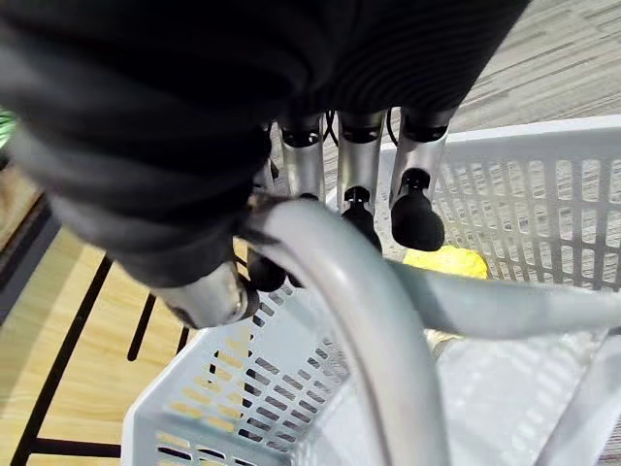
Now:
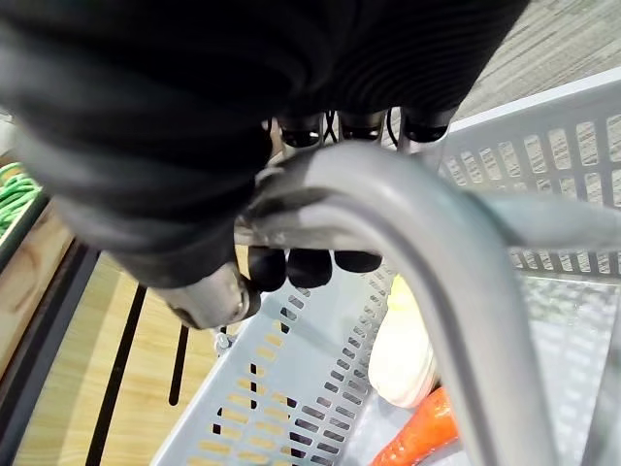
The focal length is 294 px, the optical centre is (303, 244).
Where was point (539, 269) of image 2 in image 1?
hidden
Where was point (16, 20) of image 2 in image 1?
on the gripper
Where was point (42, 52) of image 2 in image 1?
on the gripper
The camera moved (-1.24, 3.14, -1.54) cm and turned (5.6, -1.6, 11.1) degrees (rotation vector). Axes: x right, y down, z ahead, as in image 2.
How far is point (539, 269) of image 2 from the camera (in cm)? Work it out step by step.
Match in image 1: hidden, so can't triangulate
Estimated depth ~ 26.4 cm
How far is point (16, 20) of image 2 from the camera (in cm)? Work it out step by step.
Match in image 1: it moves with the camera, so can't triangulate
Estimated depth ~ 3.8 cm
